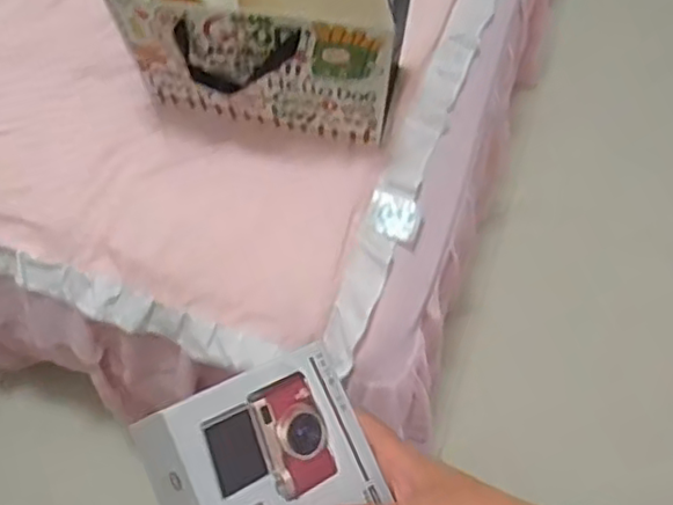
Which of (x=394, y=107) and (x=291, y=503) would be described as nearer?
(x=291, y=503)

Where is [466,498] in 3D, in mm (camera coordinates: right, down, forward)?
(67, 129, 388)

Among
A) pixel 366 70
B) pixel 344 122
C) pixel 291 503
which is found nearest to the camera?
pixel 291 503

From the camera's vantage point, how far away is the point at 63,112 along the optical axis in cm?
90.0

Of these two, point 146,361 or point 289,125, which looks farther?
point 146,361

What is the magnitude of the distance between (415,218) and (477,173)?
17.7 cm

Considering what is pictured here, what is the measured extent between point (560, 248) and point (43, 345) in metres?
1.14

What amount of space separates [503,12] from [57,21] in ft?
1.97

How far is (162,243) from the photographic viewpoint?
844 mm

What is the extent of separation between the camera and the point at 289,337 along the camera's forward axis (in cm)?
83.0

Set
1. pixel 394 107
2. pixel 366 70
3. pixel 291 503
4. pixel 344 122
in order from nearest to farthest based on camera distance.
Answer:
pixel 291 503 < pixel 366 70 < pixel 344 122 < pixel 394 107

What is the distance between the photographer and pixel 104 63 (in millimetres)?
925

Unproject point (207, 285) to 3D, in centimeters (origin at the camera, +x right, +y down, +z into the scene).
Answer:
(-15.0, 3.8, 84.1)

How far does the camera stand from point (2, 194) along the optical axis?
0.88 m

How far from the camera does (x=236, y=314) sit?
837 millimetres

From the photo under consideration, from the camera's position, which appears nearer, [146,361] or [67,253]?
[67,253]

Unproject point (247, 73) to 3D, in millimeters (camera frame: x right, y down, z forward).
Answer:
(-95, -190, 770)

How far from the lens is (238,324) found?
0.83 m

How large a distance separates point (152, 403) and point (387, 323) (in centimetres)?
36.5

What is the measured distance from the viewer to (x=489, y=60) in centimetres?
98.7

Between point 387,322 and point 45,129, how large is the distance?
489 mm

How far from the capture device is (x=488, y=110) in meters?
1.00

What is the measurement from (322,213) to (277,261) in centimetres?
7.7
